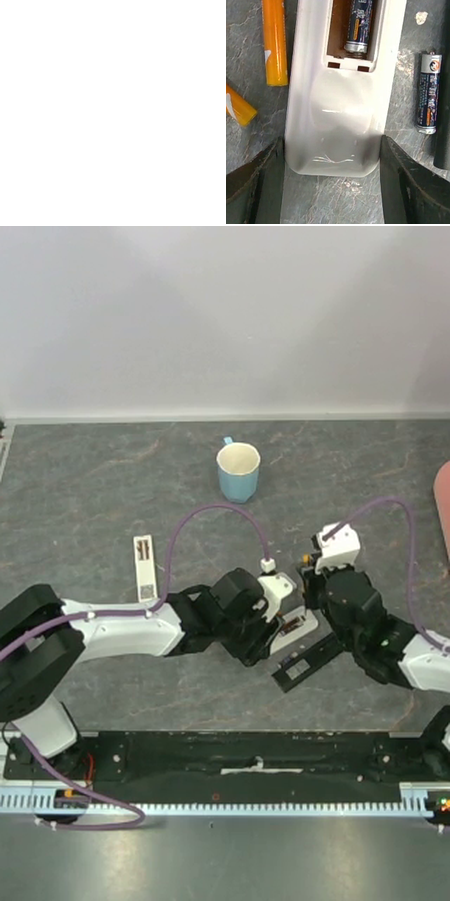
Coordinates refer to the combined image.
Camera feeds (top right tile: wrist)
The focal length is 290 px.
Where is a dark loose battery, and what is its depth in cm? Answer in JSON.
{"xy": [428, 93], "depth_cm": 15.0}
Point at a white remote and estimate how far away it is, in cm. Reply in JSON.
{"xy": [340, 78], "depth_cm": 13.1}
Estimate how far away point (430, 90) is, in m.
0.149
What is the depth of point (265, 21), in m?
0.132
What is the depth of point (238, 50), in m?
0.140
